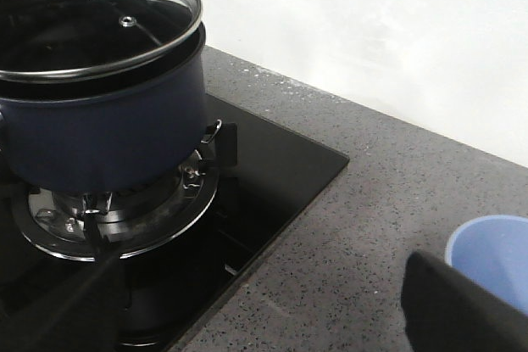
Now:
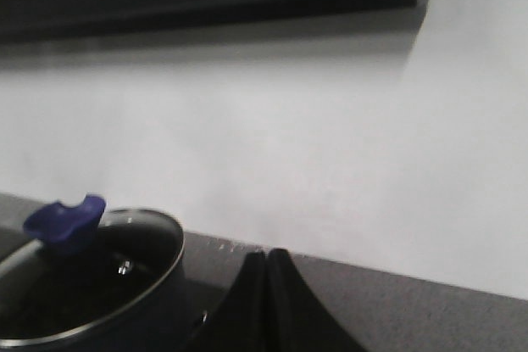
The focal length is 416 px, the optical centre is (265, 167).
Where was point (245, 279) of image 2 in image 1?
on the gripper
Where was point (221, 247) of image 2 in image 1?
[246, 70]
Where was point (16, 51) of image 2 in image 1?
out of view
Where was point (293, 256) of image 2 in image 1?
[321, 95]
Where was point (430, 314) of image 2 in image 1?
[459, 176]
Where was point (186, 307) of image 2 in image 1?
[199, 110]
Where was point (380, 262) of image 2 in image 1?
[418, 116]
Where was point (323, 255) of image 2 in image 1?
[356, 99]
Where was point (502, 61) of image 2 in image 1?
out of view
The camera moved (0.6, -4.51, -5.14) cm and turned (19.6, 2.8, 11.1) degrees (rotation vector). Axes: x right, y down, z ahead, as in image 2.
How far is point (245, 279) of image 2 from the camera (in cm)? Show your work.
Match in image 1: it moves with the camera, so can't triangulate
Depth: about 9.2 cm
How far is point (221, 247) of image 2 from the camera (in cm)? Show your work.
Match in image 1: (246, 70)
Lens distortion: small
Corrected for the turn = (246, 70) rotated by (-19.6, -2.8, -11.1) degrees = (222, 221)
Parallax in y = 221 - 247 = -26 px
Pixels from centre = 221 - 167 = 54 px
Depth = (focal length * move down - pixels from centre * move ahead) / parallax = (416 * (-4.51) - 54 * (-5.14)) / (-26) = (-1876.16 - (-277.56)) / (-26) = -1598.6 / (-26) = 61.5 cm
